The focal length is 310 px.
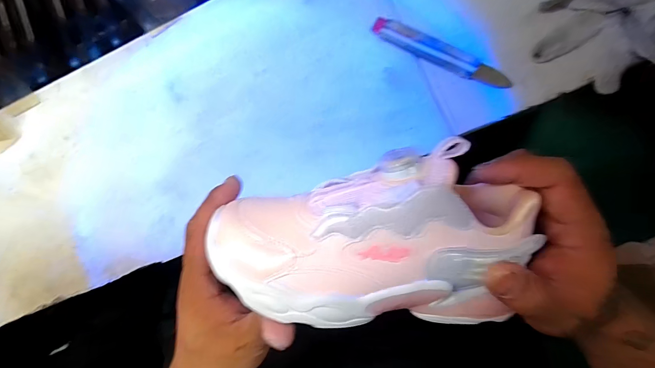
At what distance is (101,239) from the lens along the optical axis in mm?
429

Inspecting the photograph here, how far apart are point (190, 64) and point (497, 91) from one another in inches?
15.02

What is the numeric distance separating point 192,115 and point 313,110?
0.162 meters

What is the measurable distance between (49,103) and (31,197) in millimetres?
138

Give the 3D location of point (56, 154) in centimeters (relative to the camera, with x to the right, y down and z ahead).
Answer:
(-38.4, -4.1, 44.3)

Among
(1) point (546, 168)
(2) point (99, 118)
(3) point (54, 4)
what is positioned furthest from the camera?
(3) point (54, 4)

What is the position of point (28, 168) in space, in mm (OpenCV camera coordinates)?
(-430, -23, 449)

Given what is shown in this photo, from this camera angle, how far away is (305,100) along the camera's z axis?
38.4cm

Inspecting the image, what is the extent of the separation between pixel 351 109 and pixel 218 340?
0.272 metres

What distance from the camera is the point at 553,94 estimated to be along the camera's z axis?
34.3 cm

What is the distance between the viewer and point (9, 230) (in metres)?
0.457

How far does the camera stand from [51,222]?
0.445 meters

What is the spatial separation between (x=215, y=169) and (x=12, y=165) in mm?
317

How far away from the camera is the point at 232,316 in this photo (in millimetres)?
221

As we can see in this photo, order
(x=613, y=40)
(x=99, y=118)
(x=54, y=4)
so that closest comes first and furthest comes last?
1. (x=613, y=40)
2. (x=99, y=118)
3. (x=54, y=4)

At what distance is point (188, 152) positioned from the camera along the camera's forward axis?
41.1cm

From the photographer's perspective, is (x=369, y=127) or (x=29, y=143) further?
(x=29, y=143)

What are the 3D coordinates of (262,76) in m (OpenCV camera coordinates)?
(-0.083, -0.137, 0.397)

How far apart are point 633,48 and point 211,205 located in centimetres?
43.6

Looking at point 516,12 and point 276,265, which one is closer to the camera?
point 276,265

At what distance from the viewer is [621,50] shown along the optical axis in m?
0.320

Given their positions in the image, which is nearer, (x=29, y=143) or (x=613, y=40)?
(x=613, y=40)

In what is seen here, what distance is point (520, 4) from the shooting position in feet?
1.109
